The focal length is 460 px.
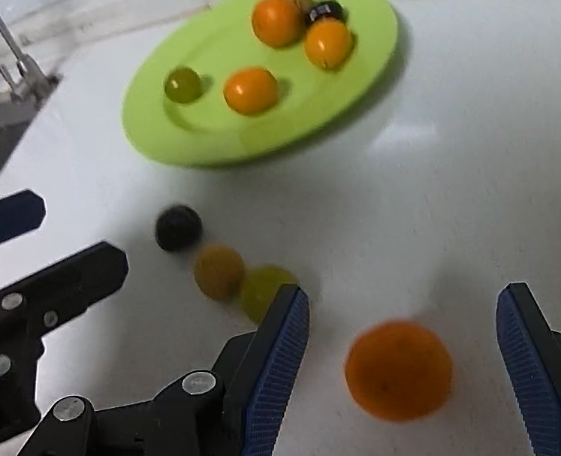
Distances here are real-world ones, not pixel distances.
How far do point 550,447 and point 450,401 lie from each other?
0.365ft

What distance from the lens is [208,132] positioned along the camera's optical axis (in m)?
0.303

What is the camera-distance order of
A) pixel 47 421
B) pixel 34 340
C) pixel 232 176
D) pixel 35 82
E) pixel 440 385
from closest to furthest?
pixel 47 421
pixel 34 340
pixel 440 385
pixel 232 176
pixel 35 82

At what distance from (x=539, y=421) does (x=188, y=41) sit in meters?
0.387

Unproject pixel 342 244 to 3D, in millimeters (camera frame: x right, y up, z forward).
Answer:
(31, -8, 230)

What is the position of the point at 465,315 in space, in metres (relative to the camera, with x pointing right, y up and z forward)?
(0.079, -0.040, 0.187)

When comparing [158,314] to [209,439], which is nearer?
[209,439]

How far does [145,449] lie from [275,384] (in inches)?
1.37

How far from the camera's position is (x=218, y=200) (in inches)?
10.88

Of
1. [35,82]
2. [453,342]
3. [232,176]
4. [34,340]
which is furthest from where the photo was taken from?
[35,82]

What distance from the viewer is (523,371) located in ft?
0.284

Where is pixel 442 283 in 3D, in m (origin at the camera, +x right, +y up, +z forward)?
(0.072, -0.026, 0.199)

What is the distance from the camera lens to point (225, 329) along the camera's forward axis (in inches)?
8.90

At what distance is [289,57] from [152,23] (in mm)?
224

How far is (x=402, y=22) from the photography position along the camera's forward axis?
322mm

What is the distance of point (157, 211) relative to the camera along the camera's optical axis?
290 millimetres

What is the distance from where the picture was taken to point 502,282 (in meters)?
0.189

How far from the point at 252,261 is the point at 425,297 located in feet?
0.299

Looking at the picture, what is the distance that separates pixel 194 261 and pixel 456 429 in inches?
6.33

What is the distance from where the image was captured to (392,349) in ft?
0.512

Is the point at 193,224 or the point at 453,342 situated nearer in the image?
the point at 453,342

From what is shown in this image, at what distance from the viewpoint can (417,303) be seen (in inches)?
7.82

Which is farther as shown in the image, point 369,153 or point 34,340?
point 369,153
